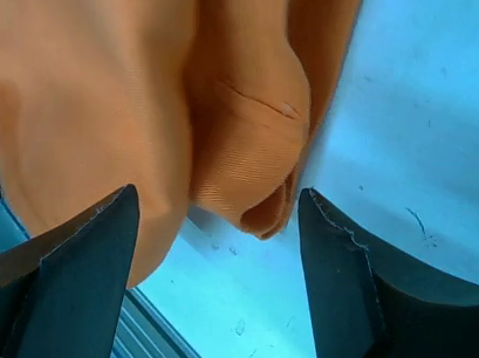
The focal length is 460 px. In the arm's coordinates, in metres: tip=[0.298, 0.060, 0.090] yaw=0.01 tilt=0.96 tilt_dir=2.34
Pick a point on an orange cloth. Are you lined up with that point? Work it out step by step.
Orange cloth: at (159, 7)
Spot straight below the gripper: (333, 159)
Error right in the image ~ -0.038 m
Error up in the image ~ 0.061 m
Image right, in the arm's axes = (cos(yaw), sin(yaw)) = (cos(0.01), sin(0.01)) = (1.000, 0.010)
Image up, in the arm's axes = (-sin(yaw), cos(yaw)) = (-0.010, 1.000)
Move = error right * image right + error up * image up = -0.038 * (1.000, 0.010) + 0.061 * (-0.010, 1.000) = (-0.039, 0.061) m
New position = tip + move = (0.298, 0.060) + (-0.039, 0.061) = (0.259, 0.121) m
Length of the move = sqrt((-0.039)**2 + 0.061**2) = 0.072 m
Lined up (within 0.02 m)? 0.072 >= 0.02, so no
